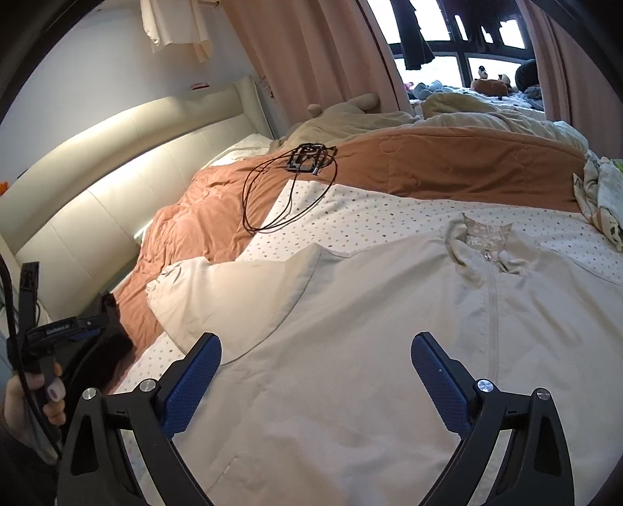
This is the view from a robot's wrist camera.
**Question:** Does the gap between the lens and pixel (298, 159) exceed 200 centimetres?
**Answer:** no

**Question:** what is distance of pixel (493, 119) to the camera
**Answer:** It's 46.3 centimetres away.

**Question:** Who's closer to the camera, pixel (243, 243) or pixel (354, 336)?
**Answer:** pixel (354, 336)

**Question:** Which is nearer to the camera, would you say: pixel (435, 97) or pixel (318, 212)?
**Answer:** Pixel (318, 212) is nearer.

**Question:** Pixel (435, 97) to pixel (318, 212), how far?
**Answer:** About 74.0 centimetres, straight-line.

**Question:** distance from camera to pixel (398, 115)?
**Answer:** The depth is 88.4 centimetres.

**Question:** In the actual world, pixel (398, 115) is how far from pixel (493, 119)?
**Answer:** Looks like 51.3 centimetres.

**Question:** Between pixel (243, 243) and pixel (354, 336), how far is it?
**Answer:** Estimated: 42.4 centimetres.

